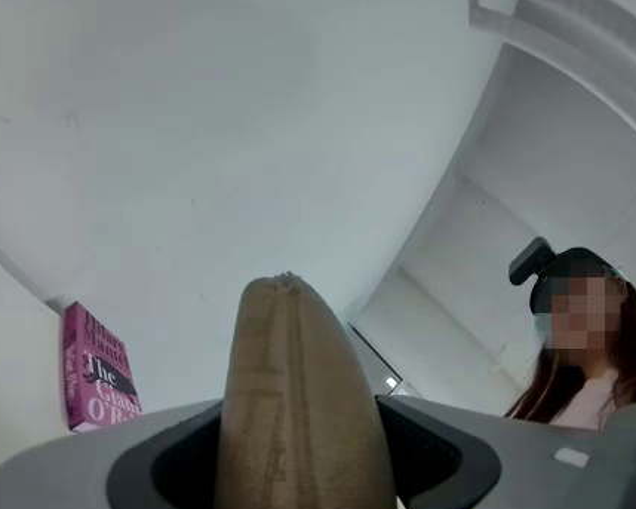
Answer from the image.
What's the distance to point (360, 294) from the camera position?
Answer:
About 2.02 metres.
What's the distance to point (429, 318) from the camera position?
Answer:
About 2.77 metres.
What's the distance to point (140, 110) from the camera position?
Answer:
About 0.24 metres.
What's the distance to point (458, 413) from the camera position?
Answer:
About 0.06 metres.
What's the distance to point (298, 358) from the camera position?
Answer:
About 0.07 metres.
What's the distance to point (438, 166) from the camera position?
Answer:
About 1.23 metres.
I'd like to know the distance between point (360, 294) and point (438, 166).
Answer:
About 1.23 metres.
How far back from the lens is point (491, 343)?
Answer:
About 2.32 metres.
